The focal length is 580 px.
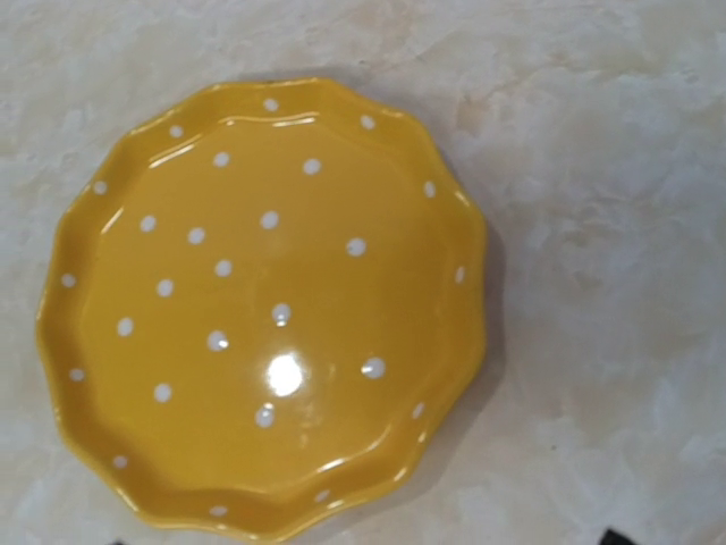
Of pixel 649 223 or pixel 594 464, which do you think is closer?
pixel 594 464

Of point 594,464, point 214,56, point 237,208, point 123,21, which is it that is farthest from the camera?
point 123,21

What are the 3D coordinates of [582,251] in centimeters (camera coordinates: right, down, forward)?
(9.2, -0.9, 22.7)

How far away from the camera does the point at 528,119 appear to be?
0.250 m

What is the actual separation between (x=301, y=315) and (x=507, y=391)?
0.087m

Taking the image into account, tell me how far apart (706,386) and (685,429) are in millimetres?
19

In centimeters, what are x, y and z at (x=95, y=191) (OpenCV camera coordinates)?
(-12.2, -3.8, 25.6)

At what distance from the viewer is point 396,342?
0.221m

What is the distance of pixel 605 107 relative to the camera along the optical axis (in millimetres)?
244

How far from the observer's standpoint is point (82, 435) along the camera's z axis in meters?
0.223

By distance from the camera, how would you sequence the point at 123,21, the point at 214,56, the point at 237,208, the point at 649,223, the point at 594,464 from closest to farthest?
1. the point at 594,464
2. the point at 649,223
3. the point at 237,208
4. the point at 214,56
5. the point at 123,21

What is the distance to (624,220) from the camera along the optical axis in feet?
0.746

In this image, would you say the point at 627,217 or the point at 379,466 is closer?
the point at 379,466

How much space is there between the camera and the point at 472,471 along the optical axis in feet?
0.691

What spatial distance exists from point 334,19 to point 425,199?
0.401ft

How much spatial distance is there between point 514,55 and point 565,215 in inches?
3.35

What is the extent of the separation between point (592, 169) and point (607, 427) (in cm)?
10.8

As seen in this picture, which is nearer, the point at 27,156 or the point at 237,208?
the point at 237,208

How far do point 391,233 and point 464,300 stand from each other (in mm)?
43

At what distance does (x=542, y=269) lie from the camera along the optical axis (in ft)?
0.749

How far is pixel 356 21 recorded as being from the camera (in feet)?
0.933

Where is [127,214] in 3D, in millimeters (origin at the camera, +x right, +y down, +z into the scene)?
(-109, -28, 262)

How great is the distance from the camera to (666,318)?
21.3 cm
